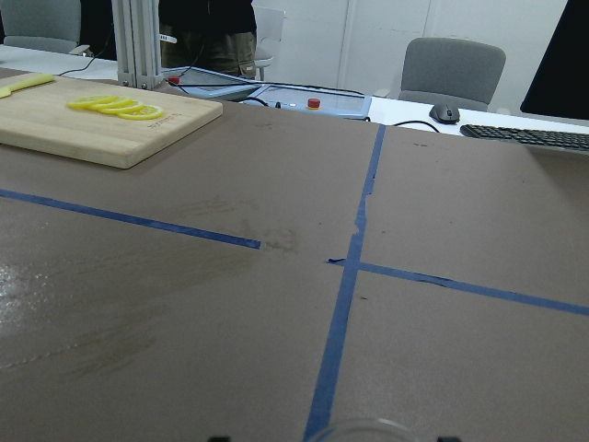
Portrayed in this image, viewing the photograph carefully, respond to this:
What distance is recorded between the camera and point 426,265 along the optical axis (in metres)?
0.33

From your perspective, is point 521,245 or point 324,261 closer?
point 324,261

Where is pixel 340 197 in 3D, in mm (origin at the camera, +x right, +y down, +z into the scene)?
(45, -22, 418)

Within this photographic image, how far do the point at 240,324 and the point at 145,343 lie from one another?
0.05 meters

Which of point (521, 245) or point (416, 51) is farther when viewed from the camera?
point (416, 51)

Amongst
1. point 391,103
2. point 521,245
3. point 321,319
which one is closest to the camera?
point 321,319

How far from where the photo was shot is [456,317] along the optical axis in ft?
0.90

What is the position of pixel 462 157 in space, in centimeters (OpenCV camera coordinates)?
(22.1, -8.3, 56.3)

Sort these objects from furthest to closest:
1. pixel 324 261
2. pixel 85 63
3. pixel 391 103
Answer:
pixel 85 63, pixel 391 103, pixel 324 261

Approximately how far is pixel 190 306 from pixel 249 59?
159.9cm

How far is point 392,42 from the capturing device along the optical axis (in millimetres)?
2361

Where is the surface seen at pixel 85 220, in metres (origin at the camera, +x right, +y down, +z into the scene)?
(-0.167, 0.001, 0.338)

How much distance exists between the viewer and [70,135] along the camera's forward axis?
44.9 centimetres

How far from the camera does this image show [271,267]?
1.001 feet

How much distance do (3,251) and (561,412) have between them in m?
0.35

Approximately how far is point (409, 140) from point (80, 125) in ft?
1.39

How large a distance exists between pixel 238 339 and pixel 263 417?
0.169 ft

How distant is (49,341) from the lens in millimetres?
227

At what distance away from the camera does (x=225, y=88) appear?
1090 mm

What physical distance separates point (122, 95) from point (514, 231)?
530 mm

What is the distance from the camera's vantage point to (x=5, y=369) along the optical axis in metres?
0.21

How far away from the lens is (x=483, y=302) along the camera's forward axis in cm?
29.2

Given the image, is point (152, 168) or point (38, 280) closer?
point (38, 280)
